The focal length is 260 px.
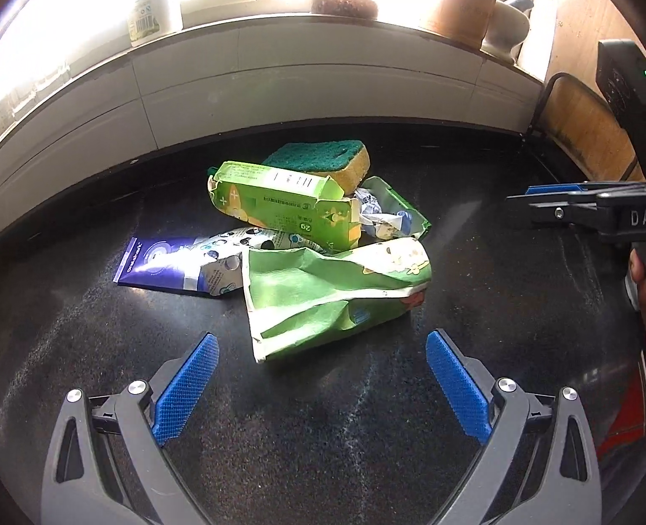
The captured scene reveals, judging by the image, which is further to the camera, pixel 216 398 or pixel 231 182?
pixel 231 182

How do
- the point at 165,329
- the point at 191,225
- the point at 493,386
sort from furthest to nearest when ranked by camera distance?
1. the point at 191,225
2. the point at 165,329
3. the point at 493,386

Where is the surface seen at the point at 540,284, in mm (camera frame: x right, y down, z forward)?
(253, 27, 221)

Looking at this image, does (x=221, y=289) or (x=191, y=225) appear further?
(x=191, y=225)

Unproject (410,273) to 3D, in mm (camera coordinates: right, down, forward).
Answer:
(58, 8, 166)

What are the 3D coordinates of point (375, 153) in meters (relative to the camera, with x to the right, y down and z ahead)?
(0.070, -0.144, 0.317)

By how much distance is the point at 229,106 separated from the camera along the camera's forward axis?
235 mm

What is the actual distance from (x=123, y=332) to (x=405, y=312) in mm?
236

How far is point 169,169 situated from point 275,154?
134 mm

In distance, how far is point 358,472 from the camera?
0.130 meters

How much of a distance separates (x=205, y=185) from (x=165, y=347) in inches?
7.27

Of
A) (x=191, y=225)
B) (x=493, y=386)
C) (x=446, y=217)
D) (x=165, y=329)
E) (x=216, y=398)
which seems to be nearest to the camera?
(x=493, y=386)

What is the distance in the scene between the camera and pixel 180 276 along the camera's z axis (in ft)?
0.629

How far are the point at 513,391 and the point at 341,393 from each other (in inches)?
4.88

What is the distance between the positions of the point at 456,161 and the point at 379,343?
30.7 centimetres

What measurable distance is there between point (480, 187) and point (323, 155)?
23.2cm

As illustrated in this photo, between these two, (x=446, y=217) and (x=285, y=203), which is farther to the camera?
(x=446, y=217)

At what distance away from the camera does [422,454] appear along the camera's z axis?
0.137 metres

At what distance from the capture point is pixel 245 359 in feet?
0.560

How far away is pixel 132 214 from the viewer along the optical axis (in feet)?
0.783

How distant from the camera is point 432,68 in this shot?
24.4 centimetres

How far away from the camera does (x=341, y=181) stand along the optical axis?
207 millimetres

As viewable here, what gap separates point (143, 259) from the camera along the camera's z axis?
19.9 centimetres
